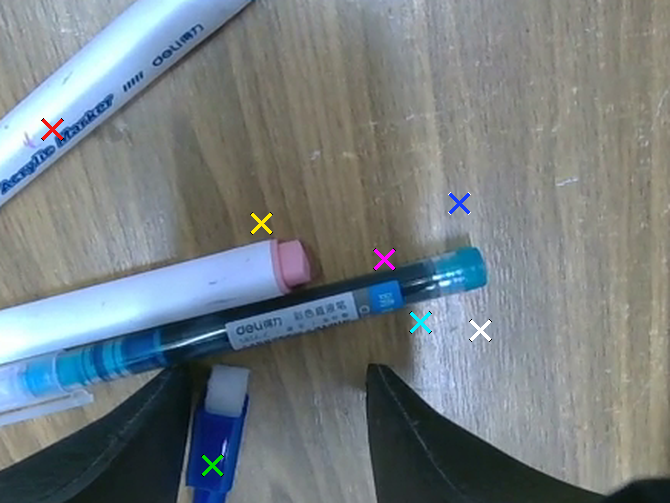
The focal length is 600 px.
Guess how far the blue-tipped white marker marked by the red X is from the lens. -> 121 mm
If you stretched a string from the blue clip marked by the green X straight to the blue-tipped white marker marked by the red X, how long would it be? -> 84 mm
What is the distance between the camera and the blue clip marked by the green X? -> 141 mm
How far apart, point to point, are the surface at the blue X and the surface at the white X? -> 33 mm
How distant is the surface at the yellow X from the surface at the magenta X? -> 30 mm
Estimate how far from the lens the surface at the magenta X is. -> 142 mm
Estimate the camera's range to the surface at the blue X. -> 139 mm
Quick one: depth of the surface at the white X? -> 149 mm
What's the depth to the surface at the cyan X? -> 148 mm
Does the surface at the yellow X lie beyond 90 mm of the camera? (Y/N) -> Y
